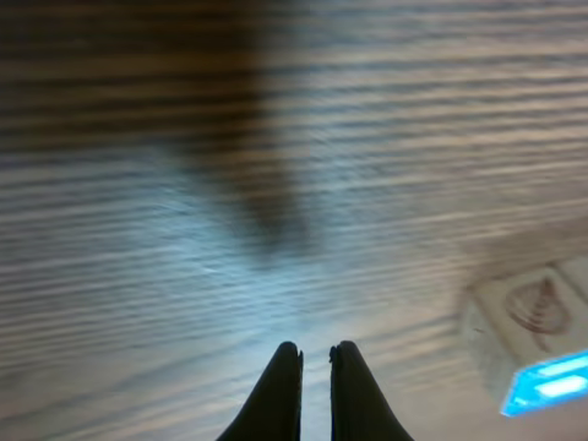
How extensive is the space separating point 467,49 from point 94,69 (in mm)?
68

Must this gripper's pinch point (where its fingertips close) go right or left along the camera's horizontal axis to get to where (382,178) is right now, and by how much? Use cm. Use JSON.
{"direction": "right", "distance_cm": 1.7}

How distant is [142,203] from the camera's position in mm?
86

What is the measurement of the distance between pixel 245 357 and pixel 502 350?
0.255 ft

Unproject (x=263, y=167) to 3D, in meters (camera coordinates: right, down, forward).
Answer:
(-0.006, -0.011, 0.085)

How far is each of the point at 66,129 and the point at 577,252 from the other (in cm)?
14.7

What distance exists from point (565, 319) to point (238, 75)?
11.2cm

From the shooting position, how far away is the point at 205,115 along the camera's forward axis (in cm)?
7.6

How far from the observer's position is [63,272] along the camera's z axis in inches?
3.70

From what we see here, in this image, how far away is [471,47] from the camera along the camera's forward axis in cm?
7.6

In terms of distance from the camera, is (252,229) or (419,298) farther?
(419,298)

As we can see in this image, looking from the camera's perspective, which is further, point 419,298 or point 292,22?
point 419,298

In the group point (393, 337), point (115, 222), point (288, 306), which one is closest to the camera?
point (115, 222)

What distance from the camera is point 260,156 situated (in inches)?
3.28

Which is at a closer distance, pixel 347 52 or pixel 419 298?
pixel 347 52

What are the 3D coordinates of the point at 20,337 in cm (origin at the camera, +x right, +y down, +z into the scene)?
(-7.1, 3.0, 10.5)

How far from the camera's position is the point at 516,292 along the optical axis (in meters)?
0.122

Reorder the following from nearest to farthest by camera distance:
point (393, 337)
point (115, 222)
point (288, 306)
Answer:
point (115, 222) < point (288, 306) < point (393, 337)

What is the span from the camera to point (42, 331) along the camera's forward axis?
0.105 metres

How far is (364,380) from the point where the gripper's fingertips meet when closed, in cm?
2.5

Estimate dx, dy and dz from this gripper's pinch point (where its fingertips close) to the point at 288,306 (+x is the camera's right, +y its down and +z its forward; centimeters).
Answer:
(-0.5, -0.9, 2.1)

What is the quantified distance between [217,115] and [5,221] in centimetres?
4.9

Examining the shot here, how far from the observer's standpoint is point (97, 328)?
10.8 cm

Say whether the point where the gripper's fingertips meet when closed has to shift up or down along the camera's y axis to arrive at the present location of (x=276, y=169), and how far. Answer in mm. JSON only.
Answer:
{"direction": "up", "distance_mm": 45}

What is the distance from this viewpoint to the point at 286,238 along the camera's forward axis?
0.099 metres

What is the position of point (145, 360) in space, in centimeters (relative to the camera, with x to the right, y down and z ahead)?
(-4.4, 4.2, 12.0)

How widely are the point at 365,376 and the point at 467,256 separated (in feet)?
0.196
